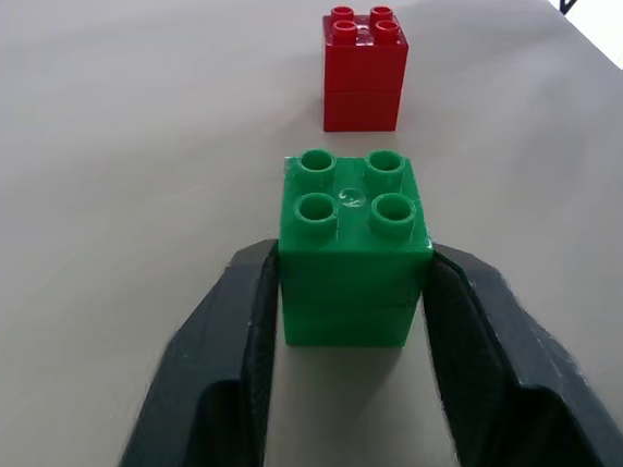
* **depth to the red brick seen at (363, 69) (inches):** 6.5
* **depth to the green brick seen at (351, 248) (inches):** 3.4
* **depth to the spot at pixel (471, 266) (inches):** 3.2
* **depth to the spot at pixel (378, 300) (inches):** 4.0
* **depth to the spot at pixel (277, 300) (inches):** 3.7
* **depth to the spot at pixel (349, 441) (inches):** 3.6
